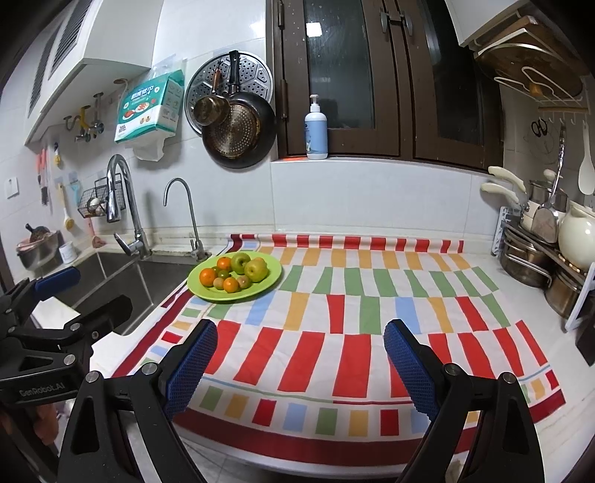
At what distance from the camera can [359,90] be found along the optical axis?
53.4 centimetres

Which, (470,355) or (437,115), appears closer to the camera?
(470,355)

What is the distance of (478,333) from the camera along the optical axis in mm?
300

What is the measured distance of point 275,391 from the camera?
0.256 meters

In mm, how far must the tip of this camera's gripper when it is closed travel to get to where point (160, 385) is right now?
86

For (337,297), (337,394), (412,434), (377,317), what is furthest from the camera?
(337,297)

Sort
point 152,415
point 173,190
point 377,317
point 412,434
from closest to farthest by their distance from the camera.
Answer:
point 152,415 < point 412,434 < point 377,317 < point 173,190

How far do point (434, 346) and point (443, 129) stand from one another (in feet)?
2.020

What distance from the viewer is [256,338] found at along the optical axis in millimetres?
347

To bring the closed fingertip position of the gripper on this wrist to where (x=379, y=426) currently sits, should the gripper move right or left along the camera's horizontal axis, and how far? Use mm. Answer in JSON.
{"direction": "right", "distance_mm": 89}

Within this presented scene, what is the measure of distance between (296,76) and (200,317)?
691 mm

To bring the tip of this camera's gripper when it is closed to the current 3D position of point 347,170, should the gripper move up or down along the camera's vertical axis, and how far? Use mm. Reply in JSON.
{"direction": "up", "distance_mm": 265}

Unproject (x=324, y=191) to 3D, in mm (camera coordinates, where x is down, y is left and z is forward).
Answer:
(-176, -65, 614)

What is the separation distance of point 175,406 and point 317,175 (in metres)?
0.608

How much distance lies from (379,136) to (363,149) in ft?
0.221

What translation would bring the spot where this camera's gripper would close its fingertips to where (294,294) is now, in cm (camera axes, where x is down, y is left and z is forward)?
(4.2, 1.3, 32.7)

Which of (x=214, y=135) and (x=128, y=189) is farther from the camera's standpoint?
(x=128, y=189)

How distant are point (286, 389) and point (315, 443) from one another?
0.086 metres

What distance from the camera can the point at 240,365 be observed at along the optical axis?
29.7 cm

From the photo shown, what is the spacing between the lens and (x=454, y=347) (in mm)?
287

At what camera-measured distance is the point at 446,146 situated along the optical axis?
0.540 metres

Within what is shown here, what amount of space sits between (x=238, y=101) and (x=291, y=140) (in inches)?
8.02

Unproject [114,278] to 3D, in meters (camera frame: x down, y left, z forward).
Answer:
(0.076, 0.615, 0.571)

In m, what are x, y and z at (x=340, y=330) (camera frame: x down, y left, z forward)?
(0.123, -0.065, 0.357)

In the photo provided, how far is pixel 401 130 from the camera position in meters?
0.554

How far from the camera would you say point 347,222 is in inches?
25.25

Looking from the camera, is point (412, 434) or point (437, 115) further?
point (437, 115)
